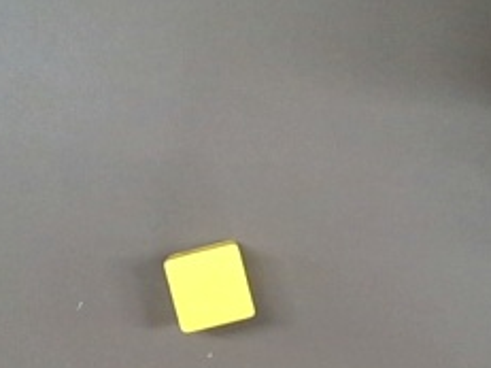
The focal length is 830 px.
The real-world width of the yellow block is close to five centimetres.
